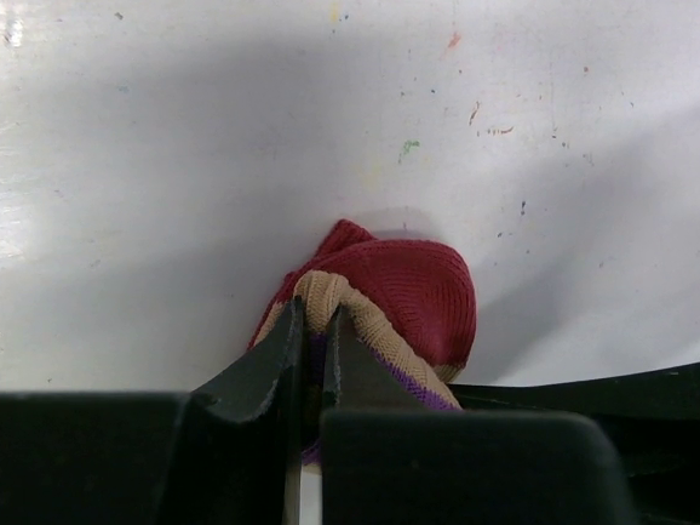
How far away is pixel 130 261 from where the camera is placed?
0.135 metres

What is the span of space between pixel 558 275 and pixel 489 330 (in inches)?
1.85

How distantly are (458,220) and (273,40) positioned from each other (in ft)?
0.324

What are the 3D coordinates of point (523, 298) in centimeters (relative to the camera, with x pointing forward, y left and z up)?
(22.8, -8.3, -1.7)

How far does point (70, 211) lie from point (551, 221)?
0.193 metres

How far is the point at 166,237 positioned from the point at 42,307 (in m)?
0.038

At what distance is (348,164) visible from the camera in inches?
6.29

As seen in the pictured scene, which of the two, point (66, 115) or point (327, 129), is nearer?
point (66, 115)

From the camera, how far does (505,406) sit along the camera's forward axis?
0.506 ft

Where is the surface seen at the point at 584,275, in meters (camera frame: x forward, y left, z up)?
(0.247, -0.121, -0.007)

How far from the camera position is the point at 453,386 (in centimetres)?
17.3

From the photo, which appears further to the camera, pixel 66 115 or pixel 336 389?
pixel 66 115

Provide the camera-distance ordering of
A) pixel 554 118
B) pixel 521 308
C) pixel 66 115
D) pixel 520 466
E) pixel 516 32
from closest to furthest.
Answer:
pixel 520 466 → pixel 66 115 → pixel 516 32 → pixel 554 118 → pixel 521 308

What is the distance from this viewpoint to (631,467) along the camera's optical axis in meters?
0.156

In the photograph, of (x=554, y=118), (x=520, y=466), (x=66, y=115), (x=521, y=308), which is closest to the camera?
(x=520, y=466)

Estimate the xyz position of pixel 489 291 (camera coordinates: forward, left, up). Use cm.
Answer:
(21.5, -6.3, -1.3)

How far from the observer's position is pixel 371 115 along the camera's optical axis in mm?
158

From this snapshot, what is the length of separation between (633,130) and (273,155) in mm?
183

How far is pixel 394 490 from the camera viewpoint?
0.031 meters

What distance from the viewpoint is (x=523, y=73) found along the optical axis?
18.4 cm

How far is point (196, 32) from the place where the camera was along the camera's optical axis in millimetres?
125

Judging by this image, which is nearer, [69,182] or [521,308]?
[69,182]

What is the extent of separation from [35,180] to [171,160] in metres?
0.034
